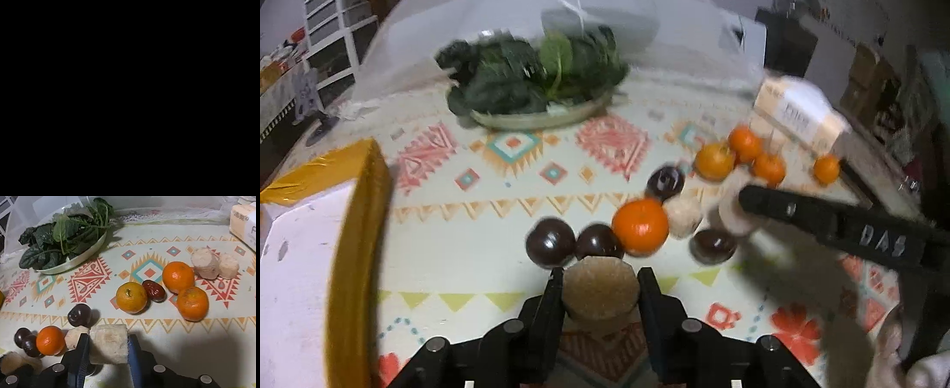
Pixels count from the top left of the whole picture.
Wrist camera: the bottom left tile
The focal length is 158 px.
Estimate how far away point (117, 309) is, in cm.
18.5
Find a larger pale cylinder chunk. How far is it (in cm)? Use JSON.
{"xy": [109, 346], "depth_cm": 11.6}
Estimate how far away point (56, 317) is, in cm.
20.9
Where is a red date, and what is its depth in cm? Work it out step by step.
Position in the image: (153, 291)
Opposite edges: (149, 279), (161, 302)
Size in the image = √((161 − 149)² + (302 − 279)²) = 26 px
Physical size ≈ 2.8 cm
Depth = focal length × physical size ÷ size in the image = 158 × 2.8 ÷ 26 = 17.0 cm
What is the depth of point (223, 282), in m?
0.153
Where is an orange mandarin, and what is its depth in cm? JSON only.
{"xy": [50, 340], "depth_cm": 15.4}
